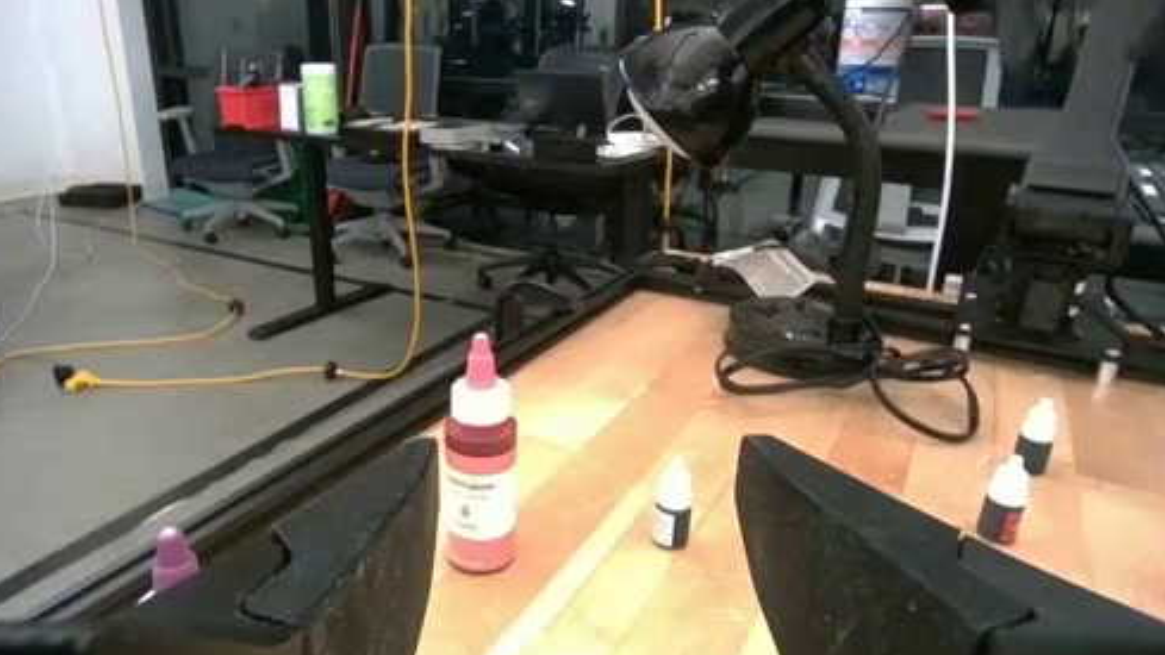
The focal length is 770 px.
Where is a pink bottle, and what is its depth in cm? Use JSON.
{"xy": [480, 425], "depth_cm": 35.5}
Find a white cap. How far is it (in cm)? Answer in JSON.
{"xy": [1008, 482], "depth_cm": 40.8}
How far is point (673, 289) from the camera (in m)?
0.813
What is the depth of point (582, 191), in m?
2.396
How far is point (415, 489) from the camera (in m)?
0.087
